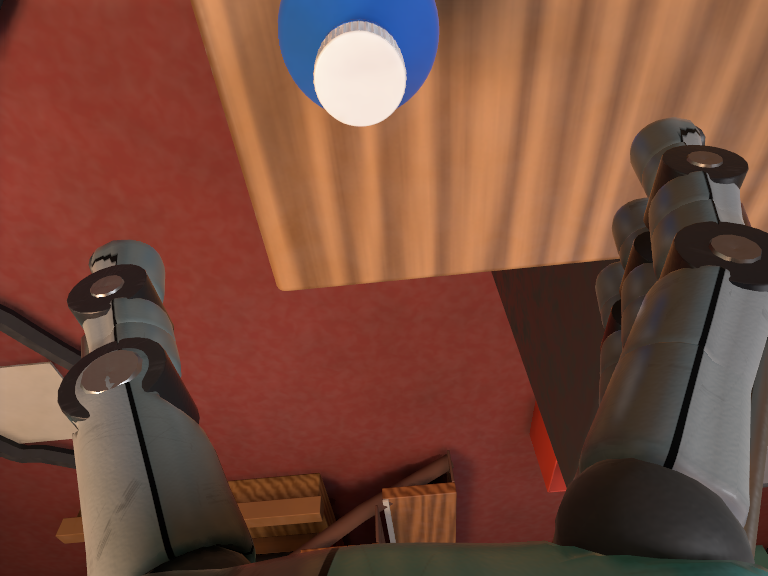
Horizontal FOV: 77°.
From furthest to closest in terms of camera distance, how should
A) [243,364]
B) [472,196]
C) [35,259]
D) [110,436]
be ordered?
[243,364]
[35,259]
[472,196]
[110,436]

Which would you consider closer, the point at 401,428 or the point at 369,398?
the point at 369,398

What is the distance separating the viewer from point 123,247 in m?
0.116

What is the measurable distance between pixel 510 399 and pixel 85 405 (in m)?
2.026

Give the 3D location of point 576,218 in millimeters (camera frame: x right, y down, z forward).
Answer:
(196, -71, 493)

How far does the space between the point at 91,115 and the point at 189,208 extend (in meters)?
0.311

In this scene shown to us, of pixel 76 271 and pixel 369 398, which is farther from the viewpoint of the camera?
pixel 369 398

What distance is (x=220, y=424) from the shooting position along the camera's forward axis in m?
1.994

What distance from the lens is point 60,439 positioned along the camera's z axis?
1989 millimetres

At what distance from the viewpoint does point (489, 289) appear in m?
1.585

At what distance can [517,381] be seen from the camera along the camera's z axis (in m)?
1.900

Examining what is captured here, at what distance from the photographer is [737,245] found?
0.217 ft

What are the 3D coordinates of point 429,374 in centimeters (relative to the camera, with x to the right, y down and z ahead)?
(17.4, 33.1, 184.9)

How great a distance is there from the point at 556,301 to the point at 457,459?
1583 mm

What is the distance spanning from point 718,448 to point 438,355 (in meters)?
1.759

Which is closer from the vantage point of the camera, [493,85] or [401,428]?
[493,85]

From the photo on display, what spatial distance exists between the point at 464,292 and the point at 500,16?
1250 millimetres

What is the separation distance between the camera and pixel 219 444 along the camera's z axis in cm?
208.7

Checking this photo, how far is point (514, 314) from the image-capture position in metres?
1.195

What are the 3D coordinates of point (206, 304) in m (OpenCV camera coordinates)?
(-0.578, 0.054, 1.572)

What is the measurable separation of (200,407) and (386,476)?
94.8 centimetres

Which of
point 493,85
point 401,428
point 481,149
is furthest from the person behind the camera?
point 401,428

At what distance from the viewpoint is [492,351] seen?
1781 mm
